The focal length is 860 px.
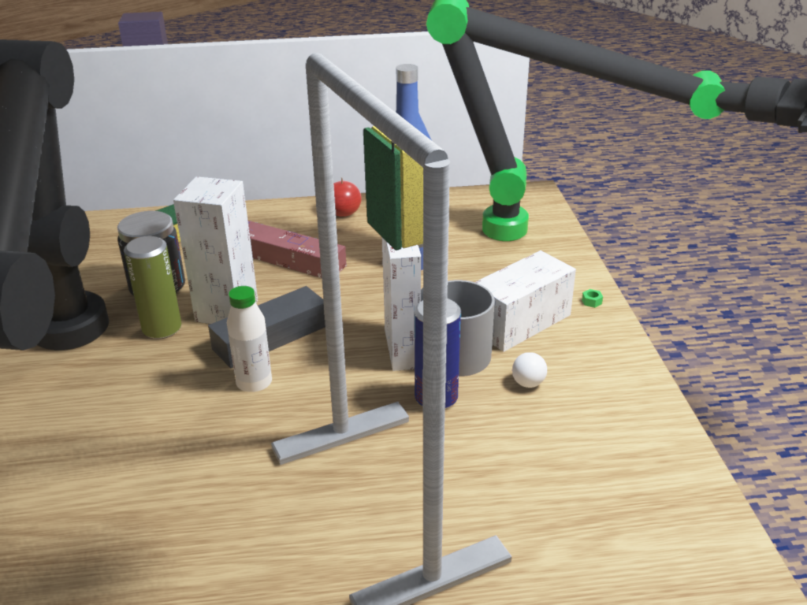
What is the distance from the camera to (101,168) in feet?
5.605

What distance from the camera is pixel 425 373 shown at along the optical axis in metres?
0.680

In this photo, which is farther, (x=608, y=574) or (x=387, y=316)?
(x=387, y=316)

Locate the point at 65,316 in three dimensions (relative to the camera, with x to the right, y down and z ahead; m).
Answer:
(-0.445, 0.018, 1.137)

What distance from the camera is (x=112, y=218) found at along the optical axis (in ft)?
4.747

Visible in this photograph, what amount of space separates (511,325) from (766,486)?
3.238ft

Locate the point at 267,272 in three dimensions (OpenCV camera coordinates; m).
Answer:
(-0.205, -0.045, 1.299)

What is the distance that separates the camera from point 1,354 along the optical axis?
1.139 meters

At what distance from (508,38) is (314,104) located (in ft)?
1.800

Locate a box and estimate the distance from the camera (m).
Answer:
[214,244], 1.112 m

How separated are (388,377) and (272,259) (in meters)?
0.330

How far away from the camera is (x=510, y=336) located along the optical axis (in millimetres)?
1124

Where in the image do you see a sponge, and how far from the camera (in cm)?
(392, 191), 66.6 cm

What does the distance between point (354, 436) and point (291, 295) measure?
0.876 ft

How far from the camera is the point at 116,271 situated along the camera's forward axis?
4.290 feet

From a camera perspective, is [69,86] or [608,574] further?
[69,86]

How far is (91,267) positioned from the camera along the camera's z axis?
4.324 ft

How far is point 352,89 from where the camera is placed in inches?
26.70

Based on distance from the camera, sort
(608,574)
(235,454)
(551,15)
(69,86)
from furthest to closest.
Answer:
(551,15)
(69,86)
(235,454)
(608,574)
